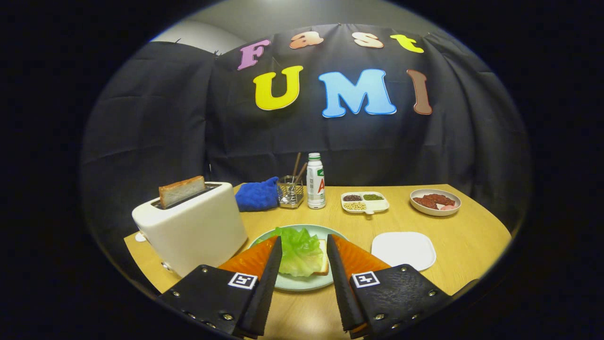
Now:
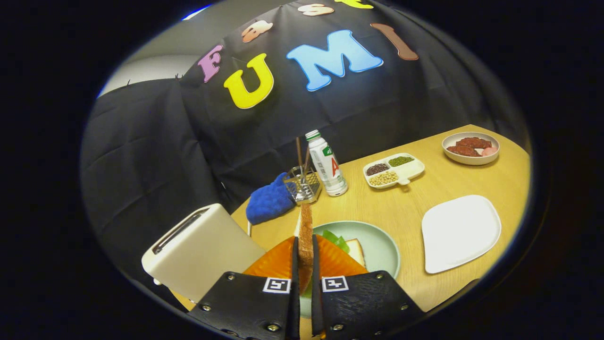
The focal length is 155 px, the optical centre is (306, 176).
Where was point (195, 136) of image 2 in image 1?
[204, 114]
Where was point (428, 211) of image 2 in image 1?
[379, 235]
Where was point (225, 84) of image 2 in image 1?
[255, 79]
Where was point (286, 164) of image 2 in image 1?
[278, 170]
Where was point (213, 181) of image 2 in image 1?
[203, 160]
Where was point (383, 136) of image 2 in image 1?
[367, 172]
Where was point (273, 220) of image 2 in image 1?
[255, 213]
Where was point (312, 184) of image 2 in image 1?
[297, 194]
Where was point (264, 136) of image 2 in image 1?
[268, 139]
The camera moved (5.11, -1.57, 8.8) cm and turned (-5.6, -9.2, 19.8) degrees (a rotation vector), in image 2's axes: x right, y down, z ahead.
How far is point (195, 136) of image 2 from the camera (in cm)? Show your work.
Same point in image 1: (204, 114)
Lens distortion: too large to triangulate
Estimated depth ≈ 88.5 cm
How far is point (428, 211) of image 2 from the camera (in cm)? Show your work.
Same point in image 1: (379, 235)
Lens distortion: too large to triangulate
Estimated depth ≈ 21.0 cm
